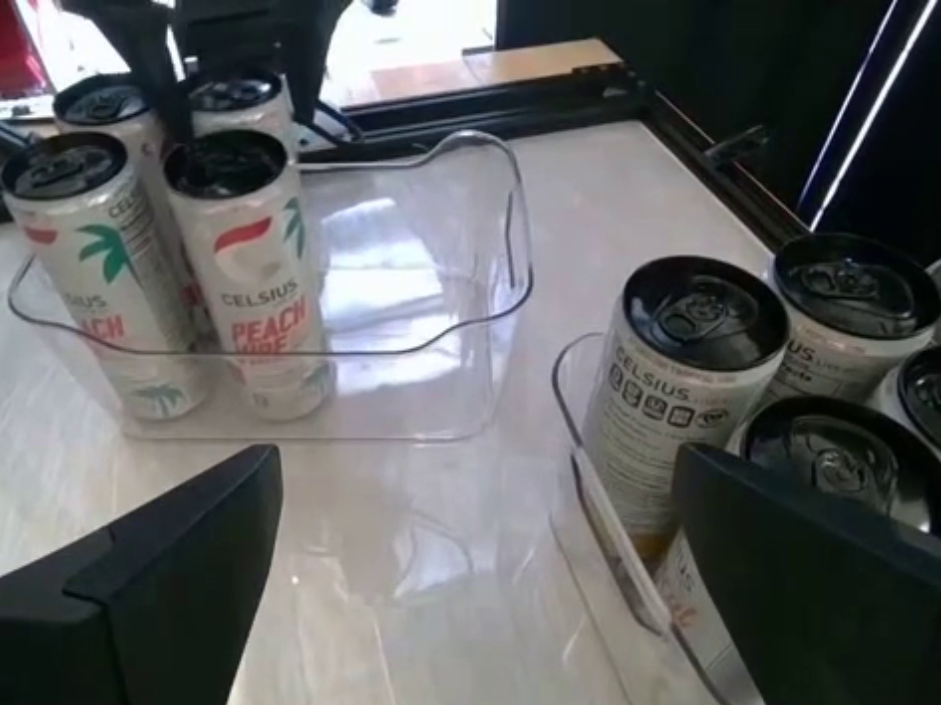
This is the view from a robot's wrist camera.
Prompt: In the photo, does the white soda can at pixel (234, 178) appear to the left of the hand? Return a boolean.
Response: true

Prompt: Need the vertical delta between the gripper's pointing axis and the white soda can at pixel (234, 178) in gripper coordinates. Report lengths in cm. Reply in plain English.
Response: The tool-frame vertical offset from the gripper line to the white soda can at pixel (234, 178) comes out to 3.2 centimeters up.

